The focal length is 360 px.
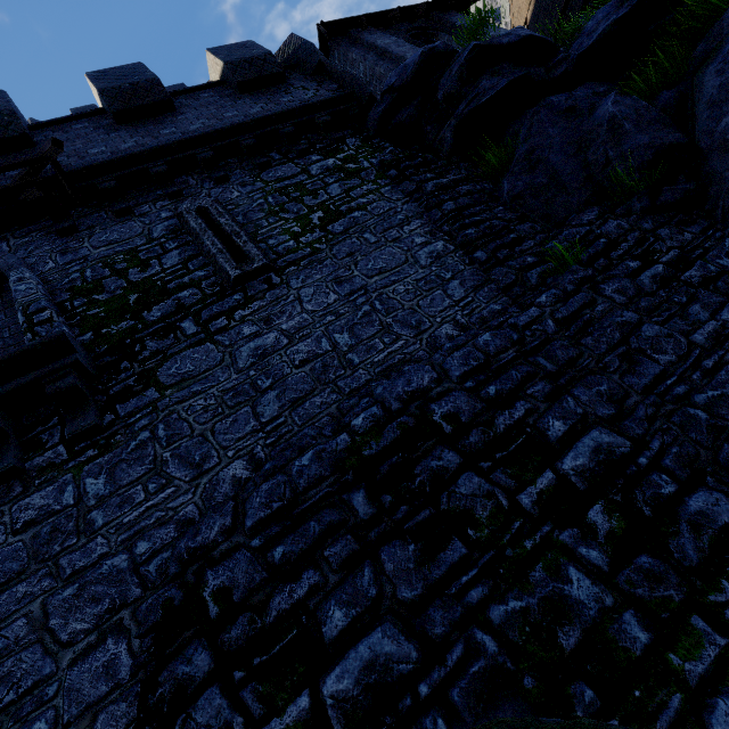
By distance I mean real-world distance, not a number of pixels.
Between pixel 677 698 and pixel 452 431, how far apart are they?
2.55 m

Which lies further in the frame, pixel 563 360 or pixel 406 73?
pixel 406 73

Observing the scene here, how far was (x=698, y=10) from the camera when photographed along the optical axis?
6.64 m

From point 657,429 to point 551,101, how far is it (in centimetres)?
694

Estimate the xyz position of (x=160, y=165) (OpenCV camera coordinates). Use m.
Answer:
(-4.19, -4.07, 7.46)

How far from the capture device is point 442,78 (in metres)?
8.00

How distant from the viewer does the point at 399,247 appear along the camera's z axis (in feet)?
21.7

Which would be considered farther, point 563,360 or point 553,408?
point 563,360

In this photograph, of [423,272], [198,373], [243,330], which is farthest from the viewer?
[423,272]

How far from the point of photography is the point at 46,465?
170 inches

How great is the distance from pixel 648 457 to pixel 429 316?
3.22m

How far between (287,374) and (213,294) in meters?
2.05

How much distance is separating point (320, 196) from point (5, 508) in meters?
6.84

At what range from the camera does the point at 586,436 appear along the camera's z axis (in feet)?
12.9

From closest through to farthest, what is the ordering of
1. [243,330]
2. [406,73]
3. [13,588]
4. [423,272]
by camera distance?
[13,588], [243,330], [423,272], [406,73]

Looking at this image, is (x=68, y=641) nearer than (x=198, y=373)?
Yes

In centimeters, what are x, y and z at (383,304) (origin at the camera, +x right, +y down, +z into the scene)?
(30, -95, 582)

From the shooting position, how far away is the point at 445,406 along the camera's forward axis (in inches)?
170

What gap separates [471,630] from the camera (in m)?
3.00

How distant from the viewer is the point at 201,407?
4762 mm

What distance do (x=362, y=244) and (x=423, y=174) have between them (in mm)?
2472

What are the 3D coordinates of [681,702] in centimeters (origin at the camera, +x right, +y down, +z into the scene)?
(226, 241, 260)

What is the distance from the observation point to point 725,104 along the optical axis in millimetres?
5930
